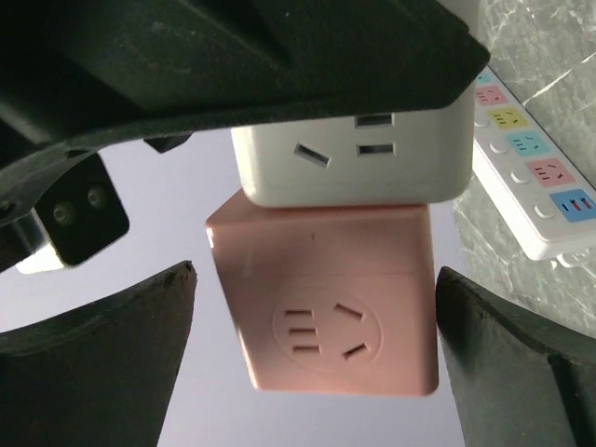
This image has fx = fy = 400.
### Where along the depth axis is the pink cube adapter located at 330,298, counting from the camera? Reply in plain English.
It's roughly 107 millimeters from the lens.

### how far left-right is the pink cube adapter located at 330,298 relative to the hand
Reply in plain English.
6 millimeters to the right, approximately.

